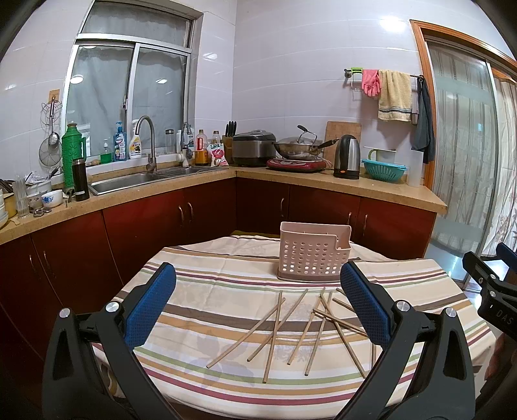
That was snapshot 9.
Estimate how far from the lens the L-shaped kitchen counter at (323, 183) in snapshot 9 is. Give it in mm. 872 millimeters
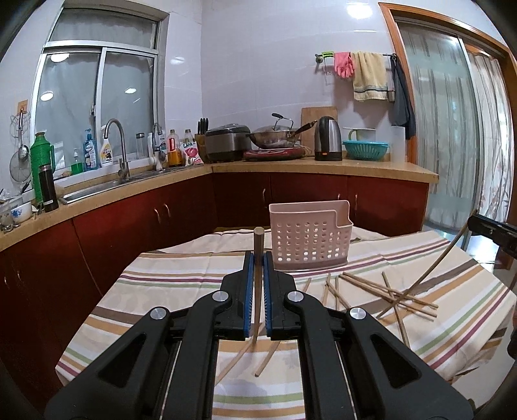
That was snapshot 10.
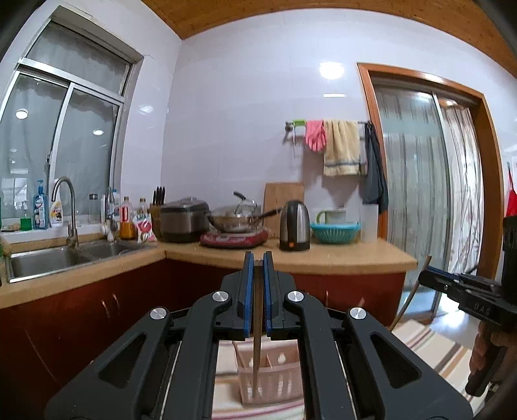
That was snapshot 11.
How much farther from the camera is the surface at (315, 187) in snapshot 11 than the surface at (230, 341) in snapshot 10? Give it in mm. 975 millimeters
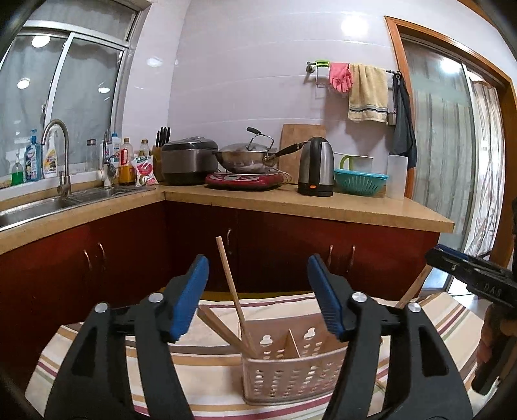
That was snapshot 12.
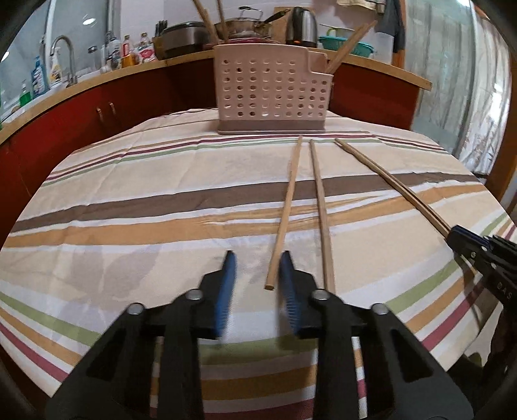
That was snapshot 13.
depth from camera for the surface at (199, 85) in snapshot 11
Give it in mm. 1477 millimeters
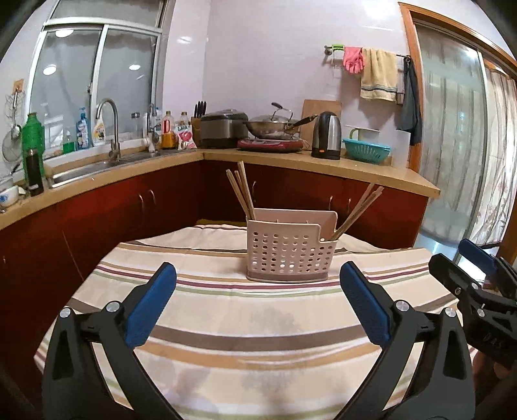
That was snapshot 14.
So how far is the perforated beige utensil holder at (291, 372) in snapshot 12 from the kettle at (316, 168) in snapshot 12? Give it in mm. 665 millimeters
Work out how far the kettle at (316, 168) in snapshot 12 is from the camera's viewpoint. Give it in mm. 707 millimeters
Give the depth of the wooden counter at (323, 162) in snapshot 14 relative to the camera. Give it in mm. 793 millimeters
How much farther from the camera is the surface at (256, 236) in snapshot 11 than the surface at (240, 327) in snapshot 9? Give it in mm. 648 millimeters
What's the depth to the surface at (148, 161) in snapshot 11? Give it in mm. 1433 millimeters
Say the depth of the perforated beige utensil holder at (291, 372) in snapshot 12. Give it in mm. 152 millimeters
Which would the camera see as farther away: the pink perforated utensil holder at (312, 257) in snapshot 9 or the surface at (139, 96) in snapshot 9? the surface at (139, 96) in snapshot 9
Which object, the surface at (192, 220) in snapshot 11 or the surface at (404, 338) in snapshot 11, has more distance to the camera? the surface at (192, 220) in snapshot 11
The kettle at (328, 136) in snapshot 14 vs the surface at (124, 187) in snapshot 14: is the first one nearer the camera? no
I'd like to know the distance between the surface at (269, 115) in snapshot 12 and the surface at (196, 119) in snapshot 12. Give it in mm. 551 millimeters
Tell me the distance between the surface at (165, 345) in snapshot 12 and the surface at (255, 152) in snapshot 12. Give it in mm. 827 millimeters
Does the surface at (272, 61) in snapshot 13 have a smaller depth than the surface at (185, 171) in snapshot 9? yes
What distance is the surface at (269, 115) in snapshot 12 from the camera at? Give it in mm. 1126 millimeters
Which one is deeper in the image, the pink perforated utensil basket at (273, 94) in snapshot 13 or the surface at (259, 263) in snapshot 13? the pink perforated utensil basket at (273, 94) in snapshot 13
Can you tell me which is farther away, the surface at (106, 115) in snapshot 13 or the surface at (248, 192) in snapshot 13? the surface at (106, 115) in snapshot 13
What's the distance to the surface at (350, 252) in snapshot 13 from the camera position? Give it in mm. 137 millimeters
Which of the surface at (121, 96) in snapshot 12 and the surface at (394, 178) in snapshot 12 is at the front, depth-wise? the surface at (394, 178) in snapshot 12
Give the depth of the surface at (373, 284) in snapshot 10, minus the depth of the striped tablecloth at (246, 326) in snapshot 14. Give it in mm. 46 millimeters
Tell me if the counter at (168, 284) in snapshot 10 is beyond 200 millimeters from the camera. yes
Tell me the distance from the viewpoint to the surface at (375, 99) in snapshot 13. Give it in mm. 544 millimeters
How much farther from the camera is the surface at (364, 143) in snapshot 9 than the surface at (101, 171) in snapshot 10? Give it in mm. 238 millimeters
